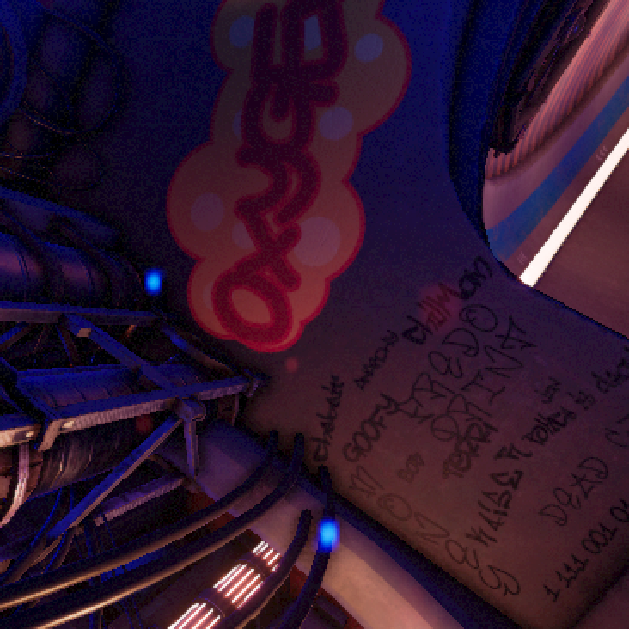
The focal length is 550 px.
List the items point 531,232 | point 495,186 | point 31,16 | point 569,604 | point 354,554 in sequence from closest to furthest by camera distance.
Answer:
point 354,554 → point 569,604 → point 31,16 → point 495,186 → point 531,232

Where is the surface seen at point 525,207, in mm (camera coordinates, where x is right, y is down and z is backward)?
(9990, -4969, -29971)

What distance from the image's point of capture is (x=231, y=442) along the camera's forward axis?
8.85 metres

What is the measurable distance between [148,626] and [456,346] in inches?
273

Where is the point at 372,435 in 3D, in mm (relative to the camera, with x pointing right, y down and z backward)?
(967, 2175, -9758)

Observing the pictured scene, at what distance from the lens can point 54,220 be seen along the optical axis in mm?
9367

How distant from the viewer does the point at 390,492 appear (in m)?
9.62

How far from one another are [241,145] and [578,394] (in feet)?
23.3

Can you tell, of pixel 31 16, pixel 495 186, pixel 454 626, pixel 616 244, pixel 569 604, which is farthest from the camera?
pixel 616 244

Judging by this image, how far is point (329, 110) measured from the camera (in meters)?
10.2

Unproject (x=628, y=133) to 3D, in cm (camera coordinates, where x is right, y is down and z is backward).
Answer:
(1989, -1132, -4161)

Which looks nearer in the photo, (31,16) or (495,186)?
(31,16)

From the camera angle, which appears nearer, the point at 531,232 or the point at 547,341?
the point at 547,341

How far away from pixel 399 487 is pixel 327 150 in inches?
236

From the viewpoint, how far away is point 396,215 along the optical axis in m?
9.84

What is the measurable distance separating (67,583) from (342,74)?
905cm

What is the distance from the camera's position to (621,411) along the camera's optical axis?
881 centimetres

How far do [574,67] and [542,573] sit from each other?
92.8 ft

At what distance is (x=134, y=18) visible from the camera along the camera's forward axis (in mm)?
11411

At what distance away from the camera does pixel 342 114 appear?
33.4ft

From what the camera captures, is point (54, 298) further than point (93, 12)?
No

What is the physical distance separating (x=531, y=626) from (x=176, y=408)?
22.5 feet

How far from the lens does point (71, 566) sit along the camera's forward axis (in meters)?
4.23
